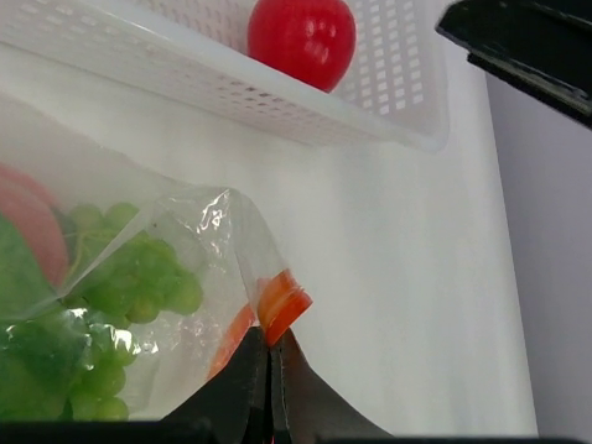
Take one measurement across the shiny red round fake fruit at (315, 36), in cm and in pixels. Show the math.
Actual span ≈ 7.5 cm
Opposite edges: (254, 8), (352, 54)
Span in the image = sqrt((352 - 254)^2 + (54 - 8)^2) = 108 px
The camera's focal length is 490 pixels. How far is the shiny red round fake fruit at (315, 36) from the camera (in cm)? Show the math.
Depth = focal length * actual span / span in the image = 490 * 7.5 / 108 = 34.0 cm
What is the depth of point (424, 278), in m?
0.51
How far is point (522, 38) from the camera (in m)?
0.20
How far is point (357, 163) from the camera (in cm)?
46.2
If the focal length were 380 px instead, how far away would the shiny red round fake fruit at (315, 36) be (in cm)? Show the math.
Depth = focal length * actual span / span in the image = 380 * 7.5 / 108 = 26.4 cm
